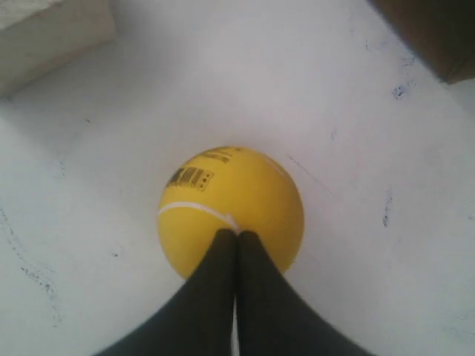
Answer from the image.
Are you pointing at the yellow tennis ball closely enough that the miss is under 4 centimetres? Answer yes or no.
Yes
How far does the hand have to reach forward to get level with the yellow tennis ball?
The yellow tennis ball is 1.6 centimetres ahead.
